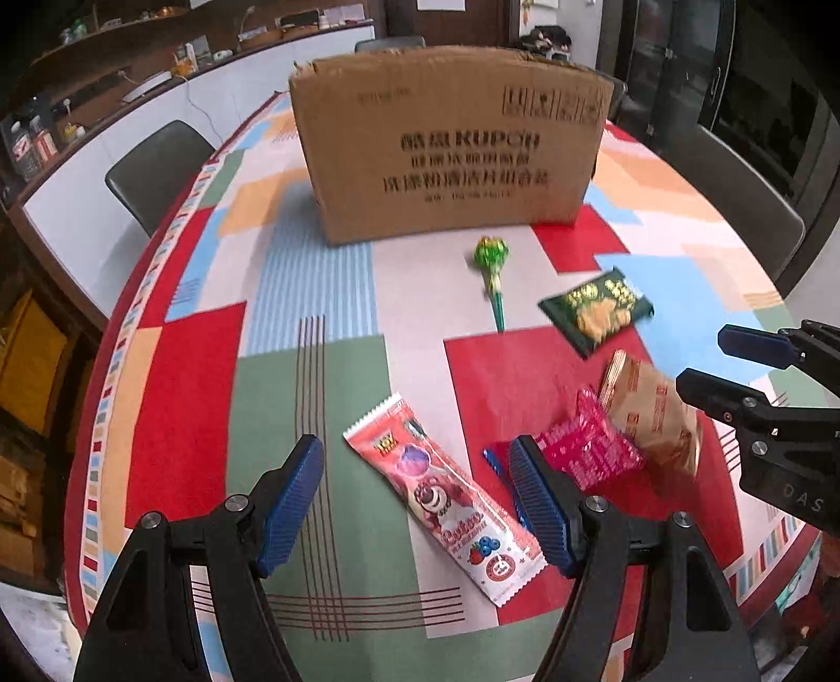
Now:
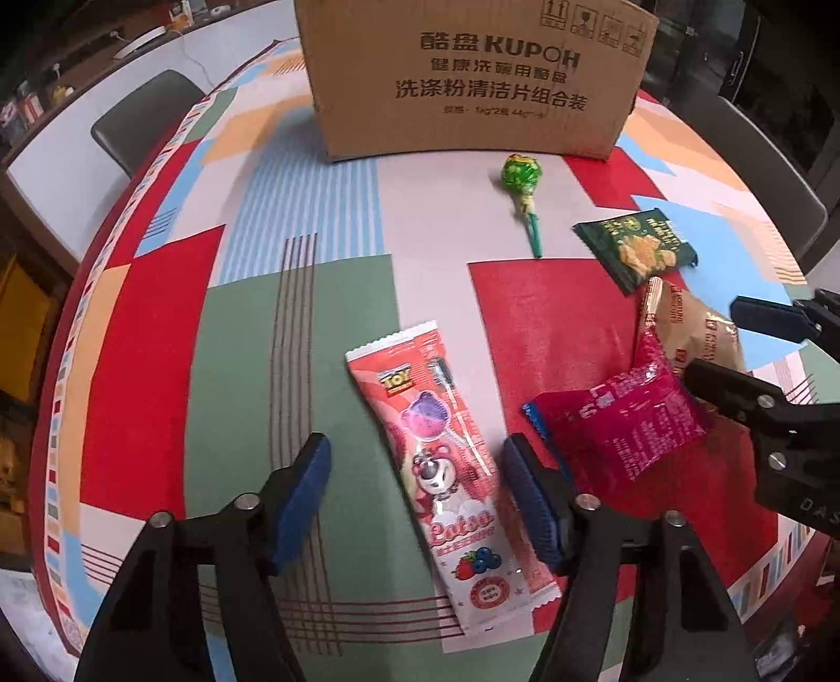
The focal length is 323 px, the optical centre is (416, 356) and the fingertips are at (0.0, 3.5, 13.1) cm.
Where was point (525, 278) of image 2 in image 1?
[490, 350]
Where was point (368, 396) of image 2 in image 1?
[369, 460]
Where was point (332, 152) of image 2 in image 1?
[333, 239]
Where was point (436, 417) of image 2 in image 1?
[421, 459]
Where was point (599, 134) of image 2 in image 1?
[563, 202]
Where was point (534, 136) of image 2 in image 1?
[504, 212]
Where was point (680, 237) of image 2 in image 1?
[636, 293]
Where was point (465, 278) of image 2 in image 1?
[441, 353]
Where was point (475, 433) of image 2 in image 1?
[451, 462]
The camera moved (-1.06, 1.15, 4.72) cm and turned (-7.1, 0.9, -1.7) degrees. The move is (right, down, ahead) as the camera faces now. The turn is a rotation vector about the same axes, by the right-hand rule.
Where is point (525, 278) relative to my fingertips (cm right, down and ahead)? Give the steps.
In image 1: (490, 350)
Lens distortion: too large to triangulate
Depth by eye ≈ 15.2 cm
Right of the camera ≈ 5.5 cm
Down from the camera ≈ -3.9 cm
Offset = (right, down, depth) - fingertips = (5.5, -3.9, 15.2) - (0.0, 3.5, 13.1) = (5.5, -7.4, 2.1) cm
Would the fingertips close on that exact spot? no
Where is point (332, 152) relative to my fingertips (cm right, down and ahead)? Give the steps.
In image 1: (333, 239)
Lens distortion: too large to triangulate
Depth by eye ≈ 18.3 cm
Right of the camera ≈ -5.7 cm
Down from the camera ≈ -13.9 cm
Offset = (right, down, depth) - fingertips = (-5.7, -13.9, 18.3) - (0.0, 3.5, 13.1) = (-5.7, -17.4, 5.2) cm
Would the fingertips close on that exact spot? no
